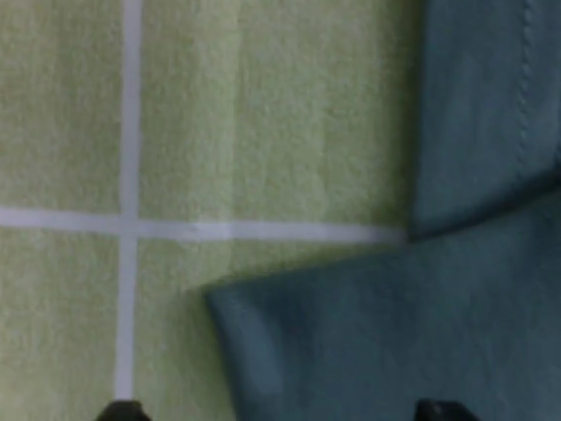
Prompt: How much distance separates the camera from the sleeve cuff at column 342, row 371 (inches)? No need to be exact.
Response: 5 inches

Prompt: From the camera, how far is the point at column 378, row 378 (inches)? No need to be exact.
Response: 5 inches

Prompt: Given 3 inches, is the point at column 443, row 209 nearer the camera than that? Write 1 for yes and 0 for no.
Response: 0

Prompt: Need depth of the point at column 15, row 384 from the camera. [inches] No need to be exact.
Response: 5 inches

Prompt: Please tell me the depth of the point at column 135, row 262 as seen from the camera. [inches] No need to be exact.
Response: 5 inches

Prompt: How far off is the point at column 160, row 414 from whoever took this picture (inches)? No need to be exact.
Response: 5 inches

